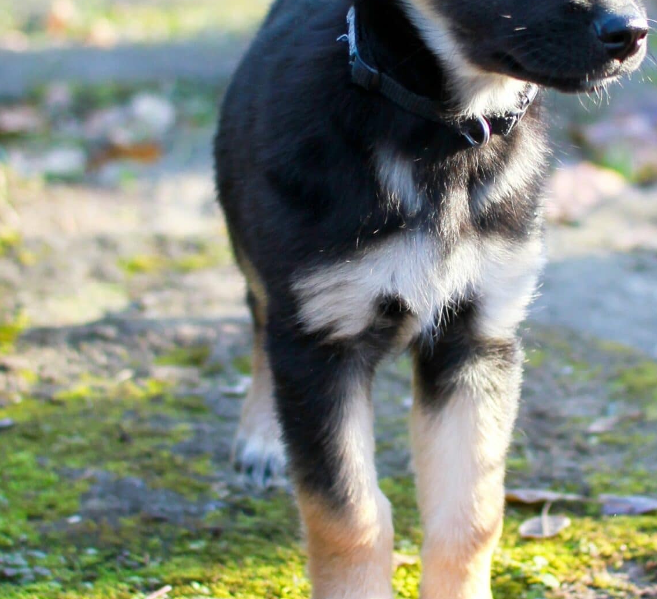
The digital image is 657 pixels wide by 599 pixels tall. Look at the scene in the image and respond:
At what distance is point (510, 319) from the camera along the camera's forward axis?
2844mm

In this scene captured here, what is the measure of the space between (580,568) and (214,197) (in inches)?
81.3

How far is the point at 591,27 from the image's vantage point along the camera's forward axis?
2604mm

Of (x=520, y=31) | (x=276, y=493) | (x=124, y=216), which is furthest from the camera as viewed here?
(x=124, y=216)

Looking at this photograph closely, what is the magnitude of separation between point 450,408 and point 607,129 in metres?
3.31

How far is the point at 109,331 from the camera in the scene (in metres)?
4.09

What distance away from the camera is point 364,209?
2727 mm

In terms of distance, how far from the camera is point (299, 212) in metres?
2.77

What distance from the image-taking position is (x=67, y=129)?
586 centimetres

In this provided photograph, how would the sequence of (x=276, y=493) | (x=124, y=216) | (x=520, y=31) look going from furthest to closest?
(x=124, y=216), (x=276, y=493), (x=520, y=31)

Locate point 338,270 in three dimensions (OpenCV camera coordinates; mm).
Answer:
(20, -54, 2702)

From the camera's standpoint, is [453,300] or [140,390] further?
[140,390]

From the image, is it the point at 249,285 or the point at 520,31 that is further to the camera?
the point at 249,285

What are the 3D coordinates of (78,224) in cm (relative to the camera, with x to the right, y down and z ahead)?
(-84, -25, 493)

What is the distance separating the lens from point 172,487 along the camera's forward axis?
344 centimetres

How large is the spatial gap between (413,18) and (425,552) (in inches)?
41.5

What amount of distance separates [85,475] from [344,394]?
93 centimetres

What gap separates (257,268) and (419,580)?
0.75 meters

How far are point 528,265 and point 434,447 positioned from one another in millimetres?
411

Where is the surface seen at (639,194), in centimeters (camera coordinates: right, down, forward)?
(115, -39, 528)

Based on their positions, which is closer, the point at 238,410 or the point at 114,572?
the point at 114,572

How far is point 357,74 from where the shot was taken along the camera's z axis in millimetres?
2793

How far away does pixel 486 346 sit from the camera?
2841 mm
